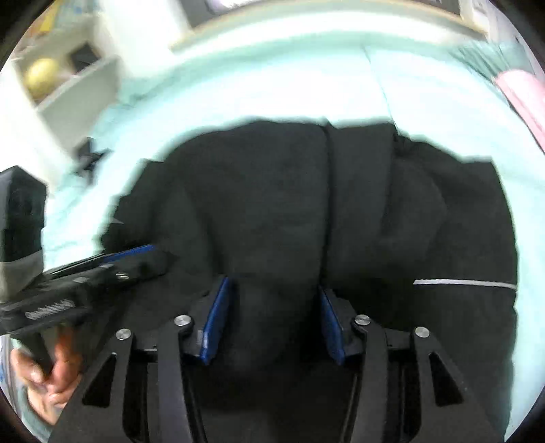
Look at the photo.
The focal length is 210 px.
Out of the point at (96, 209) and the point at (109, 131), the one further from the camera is the point at (109, 131).
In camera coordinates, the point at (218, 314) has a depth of 8.3 cm.
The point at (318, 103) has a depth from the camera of 32.8 cm.
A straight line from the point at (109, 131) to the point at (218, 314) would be 98.7 cm long.
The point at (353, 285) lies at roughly 10.9 cm from the camera.
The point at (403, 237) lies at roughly 11.2 cm from the camera.
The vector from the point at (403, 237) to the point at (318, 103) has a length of 31.5 cm.
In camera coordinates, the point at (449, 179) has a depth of 12.9 cm.
